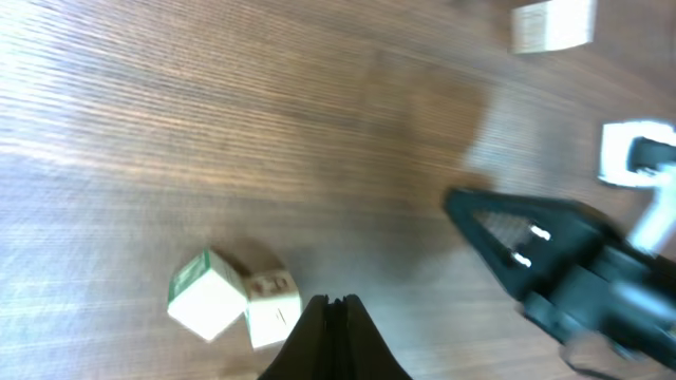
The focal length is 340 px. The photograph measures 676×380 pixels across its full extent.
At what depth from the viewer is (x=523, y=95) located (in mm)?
257

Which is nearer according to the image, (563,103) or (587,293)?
(587,293)

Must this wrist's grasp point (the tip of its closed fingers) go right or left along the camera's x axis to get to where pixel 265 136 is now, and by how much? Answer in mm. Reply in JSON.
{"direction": "left", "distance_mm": 40}

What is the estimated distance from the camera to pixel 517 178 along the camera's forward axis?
0.28 metres

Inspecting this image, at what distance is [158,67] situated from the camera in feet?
0.53

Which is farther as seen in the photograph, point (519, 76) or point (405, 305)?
point (405, 305)

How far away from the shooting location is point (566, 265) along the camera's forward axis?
0.646 ft

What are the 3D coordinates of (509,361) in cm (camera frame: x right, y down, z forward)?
(18.5, 18.4, 36.6)

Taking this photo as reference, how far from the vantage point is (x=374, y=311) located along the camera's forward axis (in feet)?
0.87

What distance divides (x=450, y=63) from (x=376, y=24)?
59 millimetres

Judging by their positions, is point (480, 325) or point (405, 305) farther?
point (480, 325)

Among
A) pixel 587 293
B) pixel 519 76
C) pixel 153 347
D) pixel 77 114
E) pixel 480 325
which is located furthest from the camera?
pixel 480 325

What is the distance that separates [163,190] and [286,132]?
0.240 ft

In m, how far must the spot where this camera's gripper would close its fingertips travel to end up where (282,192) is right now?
0.12

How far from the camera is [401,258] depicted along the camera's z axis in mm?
259

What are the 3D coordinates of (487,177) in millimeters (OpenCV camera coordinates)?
(117, -10, 269)

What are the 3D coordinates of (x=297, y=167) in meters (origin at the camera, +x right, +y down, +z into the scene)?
(-0.025, -0.014, 0.205)

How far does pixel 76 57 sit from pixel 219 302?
0.13 m

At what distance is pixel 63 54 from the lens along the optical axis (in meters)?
0.15

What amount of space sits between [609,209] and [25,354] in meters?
0.48

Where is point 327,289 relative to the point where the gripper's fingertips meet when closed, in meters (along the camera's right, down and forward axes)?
(-0.006, 0.036, 0.147)

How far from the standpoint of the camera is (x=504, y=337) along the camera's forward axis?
0.35 m

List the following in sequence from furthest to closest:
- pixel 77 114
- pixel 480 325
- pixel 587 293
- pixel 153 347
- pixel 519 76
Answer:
pixel 480 325 > pixel 519 76 > pixel 153 347 > pixel 587 293 > pixel 77 114

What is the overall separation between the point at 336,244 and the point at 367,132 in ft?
0.25

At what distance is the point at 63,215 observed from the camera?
166 millimetres

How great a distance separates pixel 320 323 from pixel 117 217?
5.92 inches

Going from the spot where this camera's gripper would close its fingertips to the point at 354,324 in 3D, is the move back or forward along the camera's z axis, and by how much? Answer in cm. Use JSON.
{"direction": "back", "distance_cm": 2.2}
